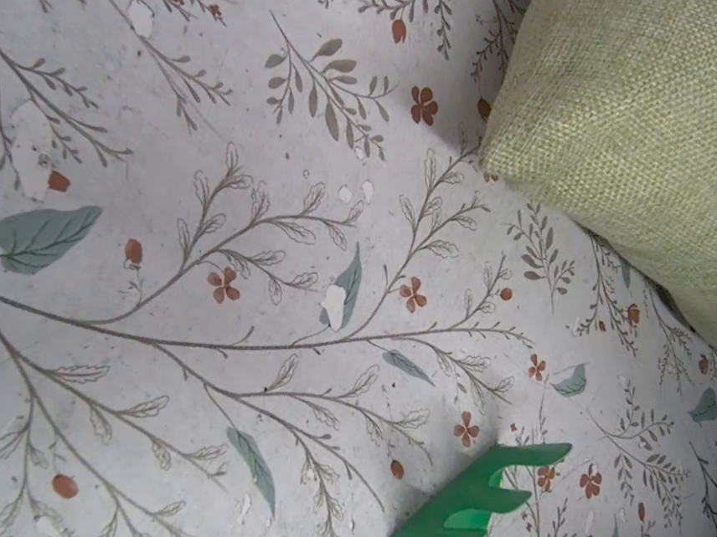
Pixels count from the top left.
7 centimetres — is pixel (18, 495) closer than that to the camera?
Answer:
nope
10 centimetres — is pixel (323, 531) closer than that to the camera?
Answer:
nope
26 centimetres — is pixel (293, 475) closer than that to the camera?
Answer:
yep
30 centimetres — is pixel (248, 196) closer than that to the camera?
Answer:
yep
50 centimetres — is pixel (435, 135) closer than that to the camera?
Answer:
yep
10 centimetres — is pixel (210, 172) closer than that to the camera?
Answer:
nope
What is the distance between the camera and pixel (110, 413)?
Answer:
Pixel (110, 413) lies at roughly 16.5 centimetres from the camera.
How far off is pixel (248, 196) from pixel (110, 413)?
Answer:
Between pixel (110, 413) and pixel (248, 196), the distance is 8.5 centimetres.
